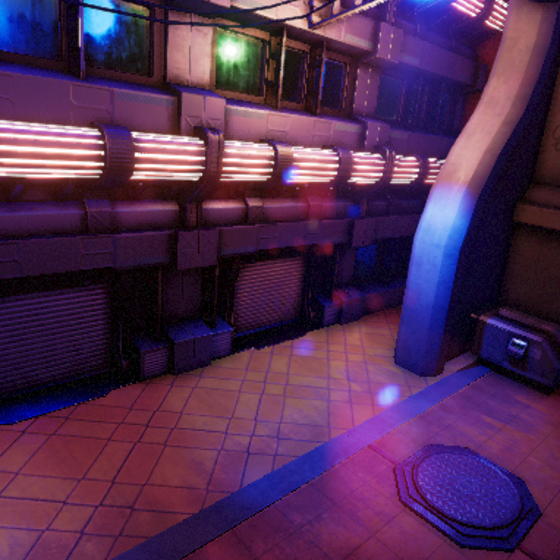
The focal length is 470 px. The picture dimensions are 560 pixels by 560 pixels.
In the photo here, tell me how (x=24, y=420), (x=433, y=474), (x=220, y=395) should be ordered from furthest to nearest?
(x=220, y=395), (x=24, y=420), (x=433, y=474)

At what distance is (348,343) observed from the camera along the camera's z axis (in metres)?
11.9

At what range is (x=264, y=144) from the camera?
30.5 ft

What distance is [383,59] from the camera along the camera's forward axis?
11.1 metres

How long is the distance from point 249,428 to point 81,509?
2.78 meters

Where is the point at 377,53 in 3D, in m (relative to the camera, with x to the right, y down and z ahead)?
(2.36, -5.38, 10.83)

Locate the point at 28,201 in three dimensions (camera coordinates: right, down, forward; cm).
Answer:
(-387, -124, 783)

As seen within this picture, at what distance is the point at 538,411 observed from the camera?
941 cm

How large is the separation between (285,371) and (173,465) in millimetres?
3501

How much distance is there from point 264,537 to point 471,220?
7074 millimetres

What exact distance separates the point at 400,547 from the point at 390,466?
156 cm

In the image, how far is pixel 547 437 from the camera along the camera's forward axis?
8.55 metres

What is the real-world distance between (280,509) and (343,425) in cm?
230

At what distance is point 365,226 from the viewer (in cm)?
1242

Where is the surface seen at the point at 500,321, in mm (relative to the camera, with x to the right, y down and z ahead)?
(5294, 1000, 10672)

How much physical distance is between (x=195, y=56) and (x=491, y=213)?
7253mm

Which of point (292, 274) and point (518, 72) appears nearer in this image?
point (518, 72)

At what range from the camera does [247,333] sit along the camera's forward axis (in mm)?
11739

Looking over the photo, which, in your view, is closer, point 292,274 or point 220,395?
point 220,395

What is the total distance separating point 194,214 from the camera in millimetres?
9256

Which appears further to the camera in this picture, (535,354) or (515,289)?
(515,289)

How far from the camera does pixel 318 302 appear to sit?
12.7 metres

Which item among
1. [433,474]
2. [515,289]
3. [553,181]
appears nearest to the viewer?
[433,474]
